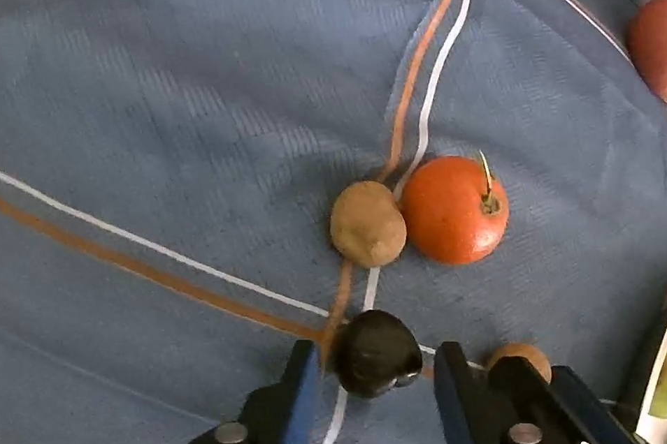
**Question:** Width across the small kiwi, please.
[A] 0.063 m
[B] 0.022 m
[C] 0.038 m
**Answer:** B

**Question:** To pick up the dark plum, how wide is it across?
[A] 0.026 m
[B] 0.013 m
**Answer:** A

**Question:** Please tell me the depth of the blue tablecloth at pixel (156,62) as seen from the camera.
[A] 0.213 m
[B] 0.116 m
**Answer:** B

